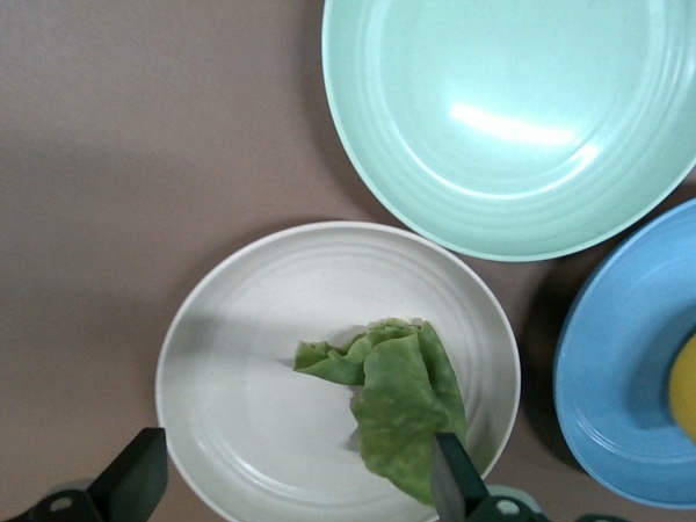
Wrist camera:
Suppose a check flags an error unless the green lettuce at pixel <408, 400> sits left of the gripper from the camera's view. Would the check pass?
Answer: no
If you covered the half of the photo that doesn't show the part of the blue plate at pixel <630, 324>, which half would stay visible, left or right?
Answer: right
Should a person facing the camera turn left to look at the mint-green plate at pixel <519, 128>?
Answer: yes
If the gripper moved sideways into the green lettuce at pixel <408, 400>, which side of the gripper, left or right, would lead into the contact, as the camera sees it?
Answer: right
